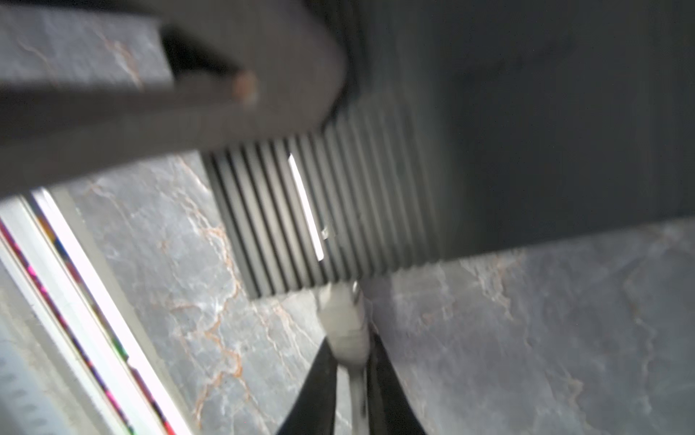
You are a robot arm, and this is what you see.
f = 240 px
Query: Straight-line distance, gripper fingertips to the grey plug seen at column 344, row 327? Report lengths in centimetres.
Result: roughly 2.4 centimetres
